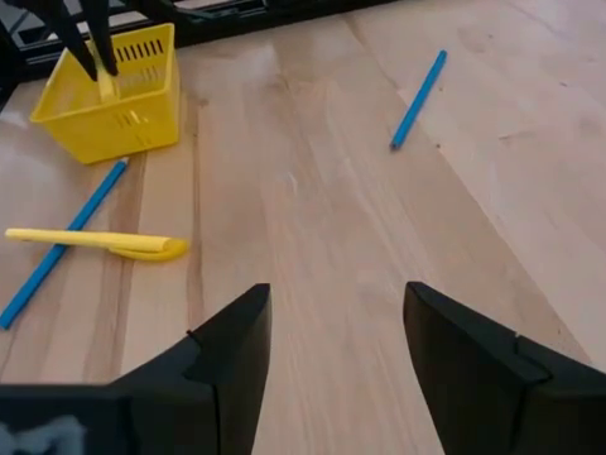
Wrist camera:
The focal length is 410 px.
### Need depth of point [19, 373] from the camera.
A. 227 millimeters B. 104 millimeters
A.

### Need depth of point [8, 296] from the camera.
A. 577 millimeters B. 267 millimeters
B.

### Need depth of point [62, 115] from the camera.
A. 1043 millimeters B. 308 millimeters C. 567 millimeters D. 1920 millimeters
B.

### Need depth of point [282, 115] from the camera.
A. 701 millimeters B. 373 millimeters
B.

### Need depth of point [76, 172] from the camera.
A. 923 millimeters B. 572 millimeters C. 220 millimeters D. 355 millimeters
D.

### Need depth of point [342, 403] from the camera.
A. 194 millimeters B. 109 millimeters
A.

